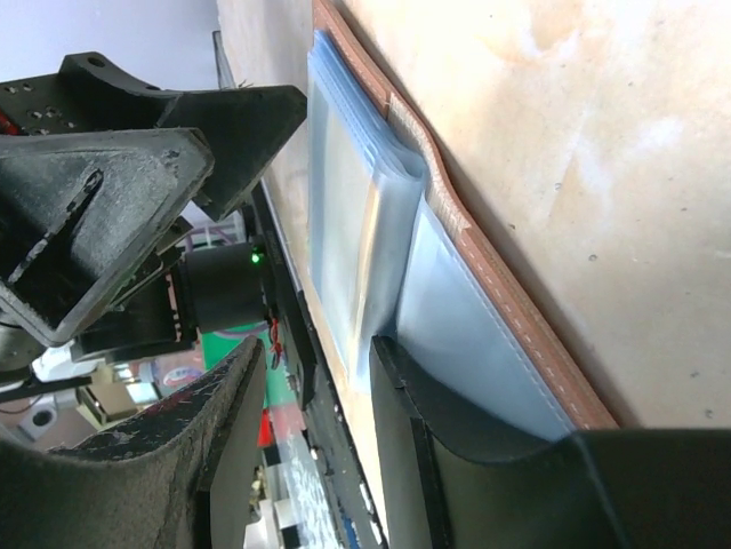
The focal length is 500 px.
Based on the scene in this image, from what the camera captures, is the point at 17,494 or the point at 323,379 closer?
the point at 17,494

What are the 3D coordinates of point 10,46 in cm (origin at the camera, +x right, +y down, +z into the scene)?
(-35.0, -22.5, 46.0)

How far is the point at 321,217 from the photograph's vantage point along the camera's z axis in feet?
0.51

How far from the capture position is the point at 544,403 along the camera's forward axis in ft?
0.25

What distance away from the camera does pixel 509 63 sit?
0.08 m

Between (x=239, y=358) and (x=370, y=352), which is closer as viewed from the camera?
(x=239, y=358)

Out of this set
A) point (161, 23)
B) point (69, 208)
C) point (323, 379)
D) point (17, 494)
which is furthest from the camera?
point (161, 23)

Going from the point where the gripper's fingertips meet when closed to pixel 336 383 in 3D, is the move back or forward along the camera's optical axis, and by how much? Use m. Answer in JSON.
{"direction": "forward", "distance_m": 0.115}

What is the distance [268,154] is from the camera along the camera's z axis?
0.680ft

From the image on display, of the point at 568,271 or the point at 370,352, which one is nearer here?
the point at 568,271

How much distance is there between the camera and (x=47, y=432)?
71.7 centimetres

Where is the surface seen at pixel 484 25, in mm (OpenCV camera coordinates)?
(19, -40, 81)

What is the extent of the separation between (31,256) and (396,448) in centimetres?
12.6

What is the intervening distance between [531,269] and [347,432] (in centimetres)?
19.9

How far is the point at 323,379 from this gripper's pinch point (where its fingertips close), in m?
0.15

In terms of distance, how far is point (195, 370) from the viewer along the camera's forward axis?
0.76m

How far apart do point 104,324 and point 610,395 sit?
0.30 meters

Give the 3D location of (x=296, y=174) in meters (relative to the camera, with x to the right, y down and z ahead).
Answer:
(-0.036, -0.051, 0.250)

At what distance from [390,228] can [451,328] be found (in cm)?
2.5

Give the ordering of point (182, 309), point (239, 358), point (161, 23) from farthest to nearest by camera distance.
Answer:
point (161, 23), point (182, 309), point (239, 358)

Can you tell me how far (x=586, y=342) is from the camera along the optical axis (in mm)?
74

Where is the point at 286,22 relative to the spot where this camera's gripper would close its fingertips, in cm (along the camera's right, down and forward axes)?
(-2.0, -12.8, 5.9)

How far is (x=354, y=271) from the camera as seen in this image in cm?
13.1

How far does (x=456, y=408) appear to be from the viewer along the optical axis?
3.57 inches

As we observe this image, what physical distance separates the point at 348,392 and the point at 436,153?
0.16 m

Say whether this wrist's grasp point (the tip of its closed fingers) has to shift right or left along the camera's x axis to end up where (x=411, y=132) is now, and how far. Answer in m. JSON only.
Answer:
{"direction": "right", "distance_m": 0.024}

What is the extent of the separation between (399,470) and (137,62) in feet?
1.85
